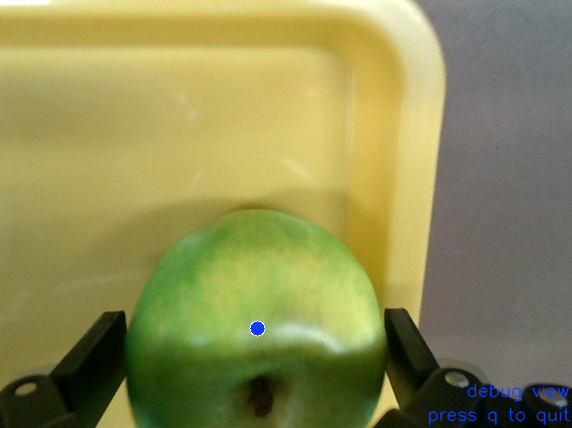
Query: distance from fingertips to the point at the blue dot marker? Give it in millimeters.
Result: 56 millimeters.
